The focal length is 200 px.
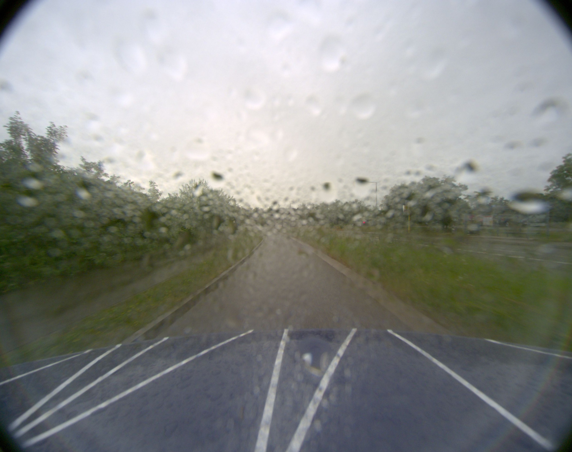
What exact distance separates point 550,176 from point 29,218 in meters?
37.7

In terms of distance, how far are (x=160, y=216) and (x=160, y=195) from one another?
511 centimetres

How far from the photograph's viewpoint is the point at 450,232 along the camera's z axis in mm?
21858

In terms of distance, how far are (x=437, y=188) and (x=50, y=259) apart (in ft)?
93.4

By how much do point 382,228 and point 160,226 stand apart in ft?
103

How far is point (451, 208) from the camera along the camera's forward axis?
21590 millimetres

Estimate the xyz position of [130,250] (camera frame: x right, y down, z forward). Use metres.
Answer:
(-7.47, 1.07, 9.60)

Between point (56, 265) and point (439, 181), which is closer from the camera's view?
point (56, 265)

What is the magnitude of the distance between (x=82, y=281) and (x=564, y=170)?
37.1 m

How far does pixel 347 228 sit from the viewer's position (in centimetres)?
4374

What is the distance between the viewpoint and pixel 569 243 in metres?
11.6

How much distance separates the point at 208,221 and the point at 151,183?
732cm

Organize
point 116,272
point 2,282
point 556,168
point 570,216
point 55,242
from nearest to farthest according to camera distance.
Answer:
point 2,282 < point 55,242 < point 116,272 < point 556,168 < point 570,216

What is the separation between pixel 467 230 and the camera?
720 inches

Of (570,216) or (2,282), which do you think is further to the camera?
(570,216)

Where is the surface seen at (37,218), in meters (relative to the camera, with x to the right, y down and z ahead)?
(-7.73, -0.31, 6.23)

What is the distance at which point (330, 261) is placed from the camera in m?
8.70

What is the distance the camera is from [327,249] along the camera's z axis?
11.3 meters

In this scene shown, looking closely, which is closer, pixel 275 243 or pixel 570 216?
pixel 275 243

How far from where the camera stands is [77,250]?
691 cm

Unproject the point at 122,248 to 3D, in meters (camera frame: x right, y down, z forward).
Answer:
(-7.83, 0.95, 9.58)

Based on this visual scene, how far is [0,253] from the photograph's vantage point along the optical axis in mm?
4896

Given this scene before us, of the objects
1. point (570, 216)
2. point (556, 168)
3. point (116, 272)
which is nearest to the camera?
point (116, 272)
